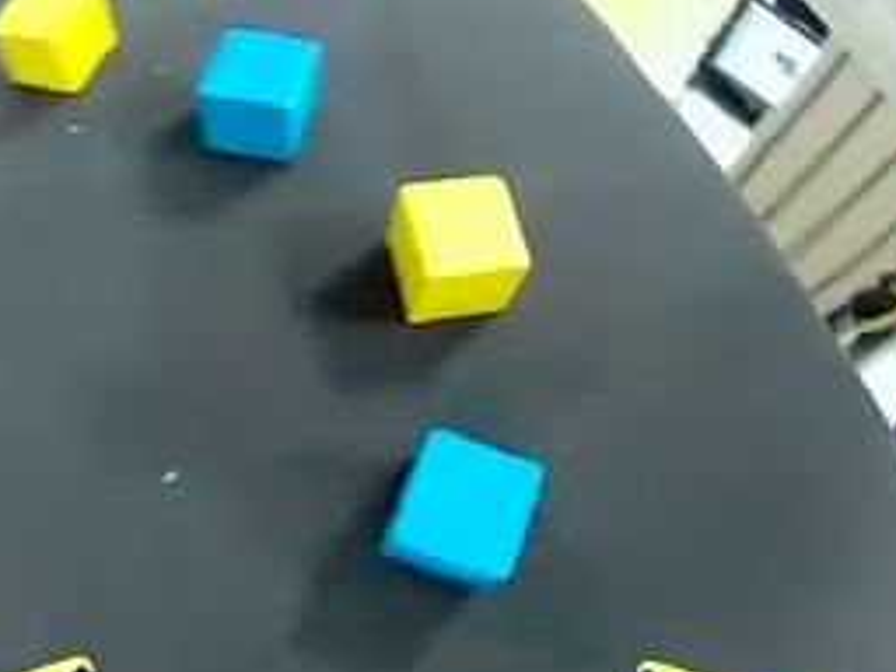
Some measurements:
> Compute the depth of the blue cube in camera coordinates. In millimeters, please.
173 millimeters
> How wide is the blue cube, for grasping purposes (millimeters)?
32 millimeters
